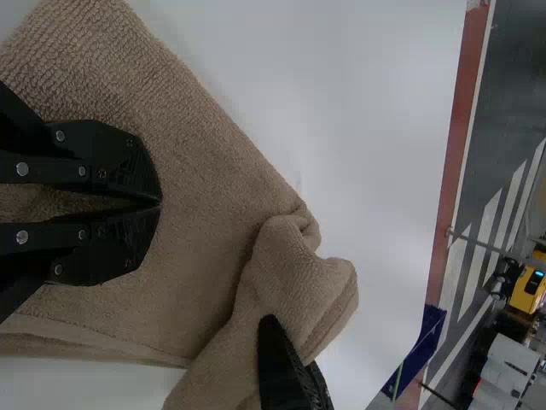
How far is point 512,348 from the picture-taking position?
6.92m

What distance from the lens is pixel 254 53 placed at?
23.2cm

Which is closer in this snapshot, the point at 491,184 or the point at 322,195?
the point at 322,195

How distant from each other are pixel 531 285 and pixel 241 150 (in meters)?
7.49

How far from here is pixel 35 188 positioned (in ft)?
0.53

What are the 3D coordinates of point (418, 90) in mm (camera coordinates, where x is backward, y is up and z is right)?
(-398, 134, 175)

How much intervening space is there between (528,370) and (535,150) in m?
4.66

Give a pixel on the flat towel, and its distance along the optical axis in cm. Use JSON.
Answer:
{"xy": [206, 161], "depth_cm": 22.7}

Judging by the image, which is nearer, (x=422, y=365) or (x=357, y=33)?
(x=357, y=33)

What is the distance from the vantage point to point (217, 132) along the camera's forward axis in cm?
22.4

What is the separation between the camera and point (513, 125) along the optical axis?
3739 mm

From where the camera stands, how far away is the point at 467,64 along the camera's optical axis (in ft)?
7.96

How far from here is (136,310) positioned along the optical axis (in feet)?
0.75

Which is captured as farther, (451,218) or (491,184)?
(491,184)

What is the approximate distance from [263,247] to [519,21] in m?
3.69

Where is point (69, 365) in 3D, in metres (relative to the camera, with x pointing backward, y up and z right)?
(-0.214, -0.105, -0.131)

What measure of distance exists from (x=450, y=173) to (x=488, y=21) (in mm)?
1174

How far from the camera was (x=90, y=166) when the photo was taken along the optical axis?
146 millimetres
